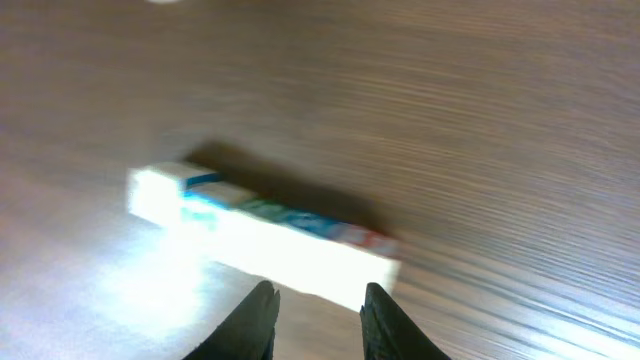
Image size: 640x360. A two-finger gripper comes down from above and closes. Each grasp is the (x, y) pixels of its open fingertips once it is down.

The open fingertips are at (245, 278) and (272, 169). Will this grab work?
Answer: Yes

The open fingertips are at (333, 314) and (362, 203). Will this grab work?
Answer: No

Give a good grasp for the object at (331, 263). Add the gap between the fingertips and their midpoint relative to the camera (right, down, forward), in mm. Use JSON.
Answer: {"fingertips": [[253, 276], [274, 177]], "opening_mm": 64, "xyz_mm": [-32, 29, 190]}

